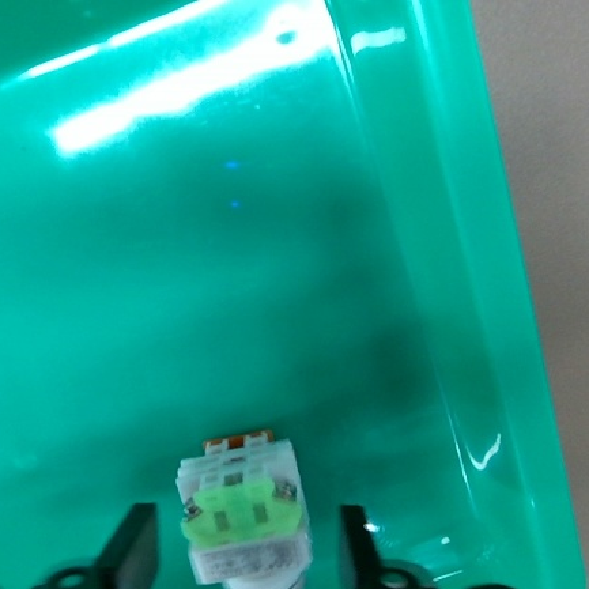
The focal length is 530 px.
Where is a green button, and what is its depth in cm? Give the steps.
Location: (238, 524)
Edge pixels: (188, 547), (309, 523)
Size in the image = sqrt((309 - 188)**2 + (547 - 523)**2) = 123 px
Physical size ~ 3.7 cm
Depth = focal length * physical size / size in the image = 530 * 3.7 / 123 = 15.9 cm
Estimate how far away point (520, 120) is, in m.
0.152
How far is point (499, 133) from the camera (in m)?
0.154
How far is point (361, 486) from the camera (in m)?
0.191
